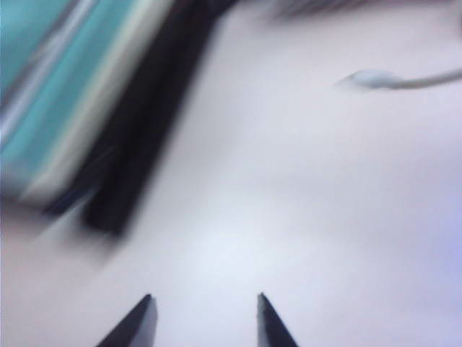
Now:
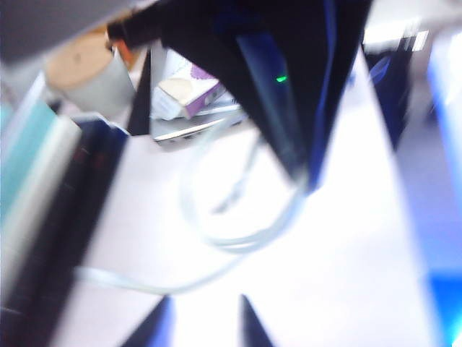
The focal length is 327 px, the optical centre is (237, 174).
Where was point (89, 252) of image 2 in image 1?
[172, 125]
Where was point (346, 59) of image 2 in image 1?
moved
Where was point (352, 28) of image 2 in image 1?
moved
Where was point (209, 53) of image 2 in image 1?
moved
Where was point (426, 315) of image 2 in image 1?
out of view
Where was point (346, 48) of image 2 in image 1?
moved
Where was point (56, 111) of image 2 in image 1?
out of view
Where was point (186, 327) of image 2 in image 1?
[282, 212]
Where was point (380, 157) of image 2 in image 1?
out of view
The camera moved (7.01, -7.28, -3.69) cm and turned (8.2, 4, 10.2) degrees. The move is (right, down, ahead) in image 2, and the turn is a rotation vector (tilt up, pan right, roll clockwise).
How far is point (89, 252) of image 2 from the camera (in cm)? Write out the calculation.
Match in image 1: (172, 125)
Lens distortion: small
Without the rotation = (172, 125) rotated by (-8.2, -4, -10.2) degrees = (145, 186)
Parallax in y = 186 − 252 = -66 px
Pixels from centre = 186 − 174 = 12 px
Depth = (focal length × move down − pixels from centre × move ahead) / parallax = (327 × (-7.28) − 12 × (-3.69)) / (-66) = (-2380.56 − (-44.28)) / (-66) = -2336.28 / (-66) = 35.4 cm
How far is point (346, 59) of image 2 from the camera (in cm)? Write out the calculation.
Match in image 1: it moved, so can't triangulate
Estimated depth ≈ 12.1 cm
